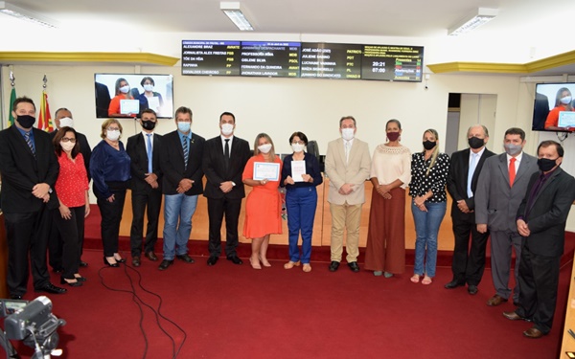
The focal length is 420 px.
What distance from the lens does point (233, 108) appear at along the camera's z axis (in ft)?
25.0

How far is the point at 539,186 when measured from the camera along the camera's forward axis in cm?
343

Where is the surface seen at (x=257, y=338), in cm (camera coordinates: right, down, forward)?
(-23, 123, 325)

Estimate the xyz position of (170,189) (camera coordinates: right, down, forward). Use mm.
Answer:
(-1303, 106, 4652)

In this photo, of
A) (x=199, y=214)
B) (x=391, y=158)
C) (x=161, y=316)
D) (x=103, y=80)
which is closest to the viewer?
(x=161, y=316)

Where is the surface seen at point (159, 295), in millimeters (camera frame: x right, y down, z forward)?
(-1219, 1105, 3994)

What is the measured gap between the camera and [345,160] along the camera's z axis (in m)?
4.59

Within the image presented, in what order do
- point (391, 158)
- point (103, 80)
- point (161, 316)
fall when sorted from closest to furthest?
point (161, 316), point (391, 158), point (103, 80)

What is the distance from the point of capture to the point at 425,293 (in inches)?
166

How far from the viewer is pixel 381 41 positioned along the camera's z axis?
7.30 m

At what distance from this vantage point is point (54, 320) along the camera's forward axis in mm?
1545

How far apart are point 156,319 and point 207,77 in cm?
503

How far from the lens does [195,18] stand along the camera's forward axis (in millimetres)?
6383

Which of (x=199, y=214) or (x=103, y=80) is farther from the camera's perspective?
(x=103, y=80)

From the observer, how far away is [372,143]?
770 cm

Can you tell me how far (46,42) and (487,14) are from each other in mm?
7216

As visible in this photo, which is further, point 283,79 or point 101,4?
point 283,79

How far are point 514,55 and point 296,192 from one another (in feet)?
17.3

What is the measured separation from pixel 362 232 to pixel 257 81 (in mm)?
3595

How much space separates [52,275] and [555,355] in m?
4.70

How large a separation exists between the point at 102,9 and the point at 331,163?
158 inches

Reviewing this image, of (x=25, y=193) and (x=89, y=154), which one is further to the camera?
(x=89, y=154)

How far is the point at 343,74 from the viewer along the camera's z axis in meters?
7.27
